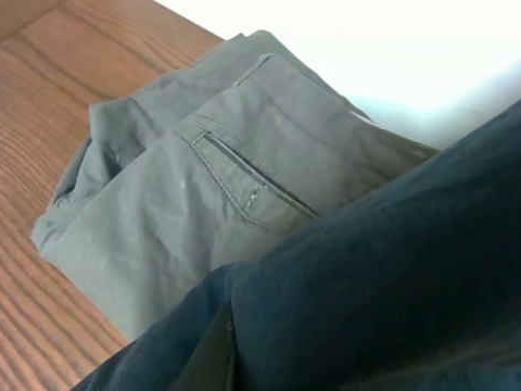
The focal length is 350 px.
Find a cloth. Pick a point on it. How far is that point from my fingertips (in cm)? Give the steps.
Where the fingertips would meet: pixel (248, 321), depth ~ 9.5 cm
Cloth: pixel (234, 151), depth ~ 25.8 cm
Forward = object depth - fingertip depth = 25.8 - 9.5 = 16.3 cm
Right of the fingertips ~ -1.1 cm
Down from the fingertips ~ -6.6 cm
Total distance = sqrt(forward**2 + right**2 + down**2) = sqrt(16.3**2 + (-1.1)**2 + (-6.6)**2) = 17.6 cm
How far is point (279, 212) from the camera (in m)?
0.248
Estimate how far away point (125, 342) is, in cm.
24.1
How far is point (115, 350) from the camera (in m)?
0.239
